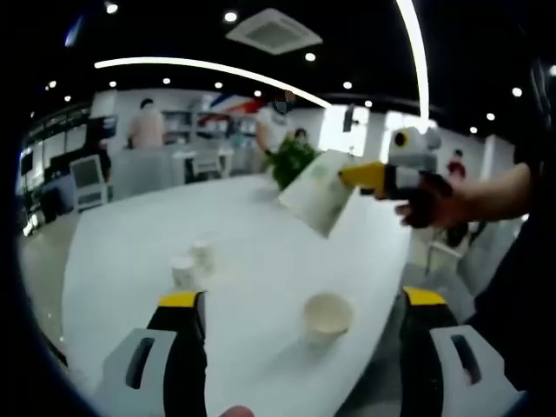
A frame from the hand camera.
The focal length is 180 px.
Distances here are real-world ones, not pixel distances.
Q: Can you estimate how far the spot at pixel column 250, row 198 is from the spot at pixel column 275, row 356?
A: 0.772 meters
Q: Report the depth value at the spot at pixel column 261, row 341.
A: 0.258 meters
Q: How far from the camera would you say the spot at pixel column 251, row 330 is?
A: 0.276 meters
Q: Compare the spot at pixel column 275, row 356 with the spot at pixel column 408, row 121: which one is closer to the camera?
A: the spot at pixel column 275, row 356
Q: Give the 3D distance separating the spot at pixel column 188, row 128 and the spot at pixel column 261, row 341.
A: 5.326 meters
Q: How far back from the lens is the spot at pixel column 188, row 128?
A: 3.962 meters
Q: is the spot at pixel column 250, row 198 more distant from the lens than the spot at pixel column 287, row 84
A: nope
